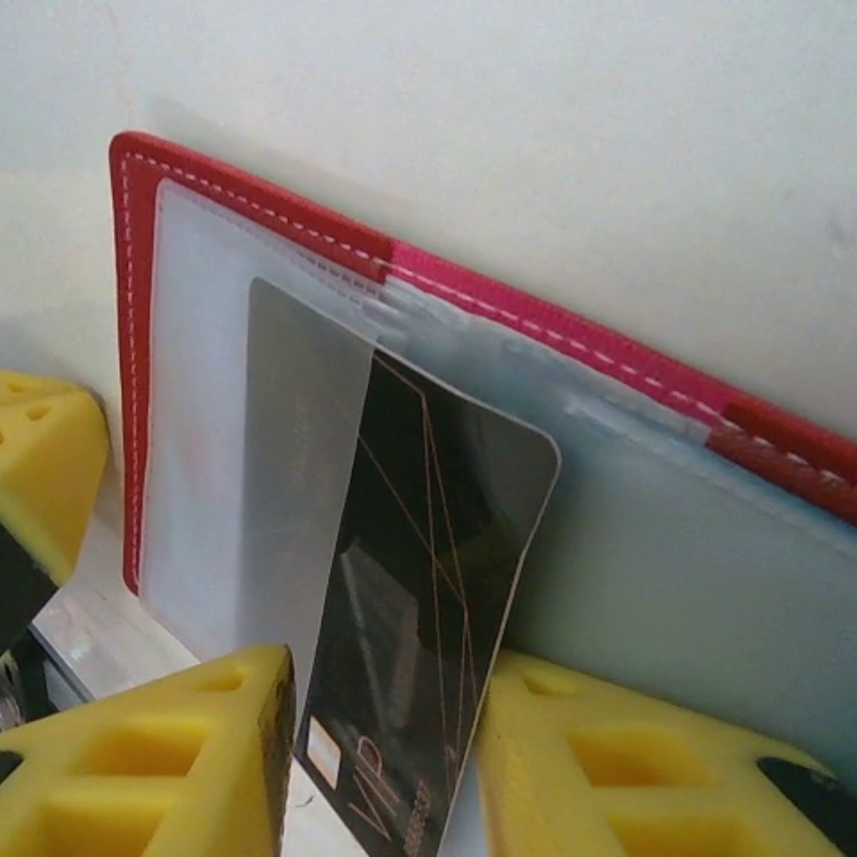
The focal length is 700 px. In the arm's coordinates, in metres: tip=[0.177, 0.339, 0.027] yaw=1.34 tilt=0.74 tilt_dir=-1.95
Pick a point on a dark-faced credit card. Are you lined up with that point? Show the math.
Dark-faced credit card: at (434, 590)
Where the gripper would land if lowered straight down: (409, 660)
Error right in the image ≈ 0.003 m
Error up in the image ≈ 0.012 m
Image right, in the arm's axes = (cos(yaw), sin(yaw)) = (cos(1.34), sin(1.34)) = (0.229, 0.973)
Image up, in the arm's axes = (-sin(yaw), cos(yaw)) = (-0.973, 0.229)
Move = error right × image right + error up × image up = 0.003 × (0.229, 0.973) + 0.012 × (-0.973, 0.229) = (-0.011, 0.006) m
Goal = tip + move = (0.177, 0.339) + (-0.011, 0.006) = (0.166, 0.345) m
Length of the move = √((-0.011)² + 0.006²) = 0.013 m
Lined up (within 0.02 m)? 0.013 < 0.02, so yes
